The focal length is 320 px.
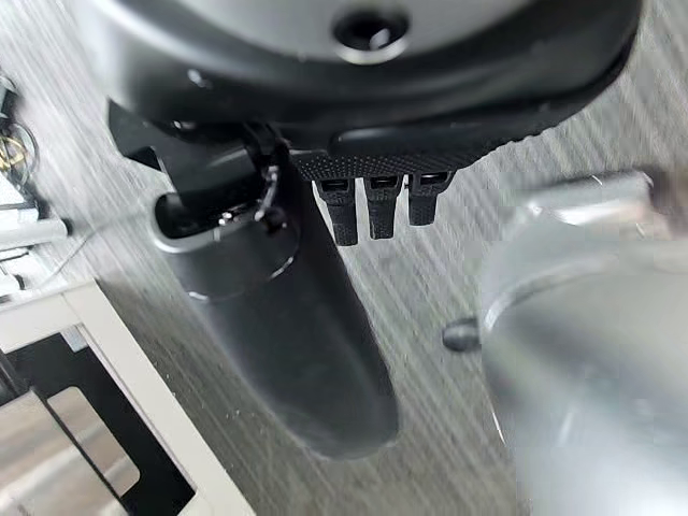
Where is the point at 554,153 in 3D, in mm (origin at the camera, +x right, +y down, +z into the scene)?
(362, -199, 554)

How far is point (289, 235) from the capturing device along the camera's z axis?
2.72 inches

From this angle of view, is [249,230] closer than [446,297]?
Yes

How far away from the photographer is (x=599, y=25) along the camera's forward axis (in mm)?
45

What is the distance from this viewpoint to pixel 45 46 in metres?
0.893

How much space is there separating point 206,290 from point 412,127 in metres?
0.051

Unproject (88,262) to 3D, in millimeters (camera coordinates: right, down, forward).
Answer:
(-774, -22, 1006)

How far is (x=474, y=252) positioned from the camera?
632mm

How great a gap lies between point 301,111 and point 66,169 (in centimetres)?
124.8

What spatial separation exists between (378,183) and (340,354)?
7.7 centimetres

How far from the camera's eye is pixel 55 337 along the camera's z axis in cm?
82.7

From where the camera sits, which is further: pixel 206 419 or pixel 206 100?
pixel 206 419

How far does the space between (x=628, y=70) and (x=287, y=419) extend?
2.342ft

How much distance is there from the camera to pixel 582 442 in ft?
0.533

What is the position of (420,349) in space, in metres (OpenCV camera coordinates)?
(0.175, 0.176, 0.717)

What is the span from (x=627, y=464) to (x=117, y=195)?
3.647ft

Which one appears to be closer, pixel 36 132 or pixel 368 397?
pixel 368 397

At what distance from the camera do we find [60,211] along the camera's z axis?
1.008 m

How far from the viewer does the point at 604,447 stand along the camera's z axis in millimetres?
153

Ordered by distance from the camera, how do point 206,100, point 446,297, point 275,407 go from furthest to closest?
point 446,297
point 275,407
point 206,100

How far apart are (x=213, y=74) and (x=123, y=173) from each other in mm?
1048

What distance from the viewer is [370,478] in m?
0.828

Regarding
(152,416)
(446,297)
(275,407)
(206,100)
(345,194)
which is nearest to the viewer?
(206,100)
